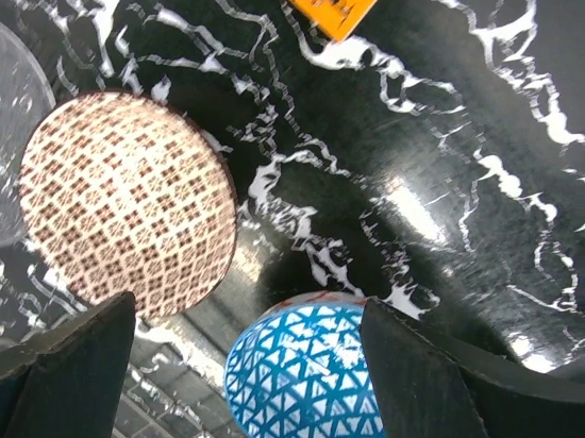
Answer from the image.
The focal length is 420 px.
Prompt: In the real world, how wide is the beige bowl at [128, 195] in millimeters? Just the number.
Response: 113

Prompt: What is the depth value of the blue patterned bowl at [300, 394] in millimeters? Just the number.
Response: 243

